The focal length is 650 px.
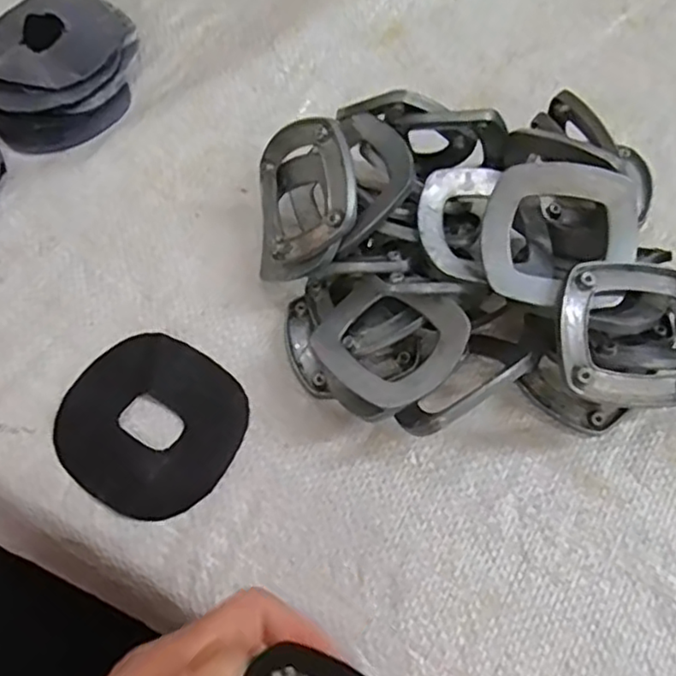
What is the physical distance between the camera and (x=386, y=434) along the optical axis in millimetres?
293

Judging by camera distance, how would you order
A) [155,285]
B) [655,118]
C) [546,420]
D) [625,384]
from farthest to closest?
1. [655,118]
2. [155,285]
3. [546,420]
4. [625,384]

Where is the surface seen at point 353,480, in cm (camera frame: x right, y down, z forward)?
(0.7, 6.3, 28.6)

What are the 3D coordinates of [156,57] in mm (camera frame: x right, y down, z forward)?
(-109, -168, 387)

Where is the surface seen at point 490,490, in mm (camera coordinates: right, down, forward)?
(67, 67, 283)

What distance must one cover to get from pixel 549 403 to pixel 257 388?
13.4cm

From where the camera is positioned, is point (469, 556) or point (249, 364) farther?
point (249, 364)

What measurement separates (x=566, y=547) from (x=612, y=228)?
13.4 cm

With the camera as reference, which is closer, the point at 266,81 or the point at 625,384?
the point at 625,384

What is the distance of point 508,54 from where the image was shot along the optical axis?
387mm

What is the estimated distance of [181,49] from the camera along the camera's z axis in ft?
1.281

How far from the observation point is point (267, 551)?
0.898 feet

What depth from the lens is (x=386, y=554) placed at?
27.3 cm

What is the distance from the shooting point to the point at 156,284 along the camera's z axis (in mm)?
326

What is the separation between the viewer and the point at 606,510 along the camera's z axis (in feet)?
0.915

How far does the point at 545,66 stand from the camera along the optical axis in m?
0.381

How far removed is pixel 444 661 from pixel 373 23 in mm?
339

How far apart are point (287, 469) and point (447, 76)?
0.805ft

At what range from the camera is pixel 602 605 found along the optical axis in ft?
0.867

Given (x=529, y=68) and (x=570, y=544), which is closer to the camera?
(x=570, y=544)

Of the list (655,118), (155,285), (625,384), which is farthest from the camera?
(655,118)

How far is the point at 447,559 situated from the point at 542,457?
62mm

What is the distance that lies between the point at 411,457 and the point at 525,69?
241 mm
